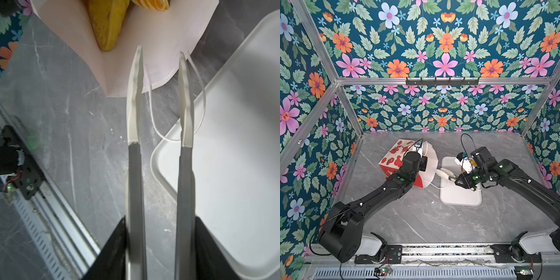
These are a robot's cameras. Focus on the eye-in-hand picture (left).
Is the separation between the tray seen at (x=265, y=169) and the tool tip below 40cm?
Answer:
Yes.
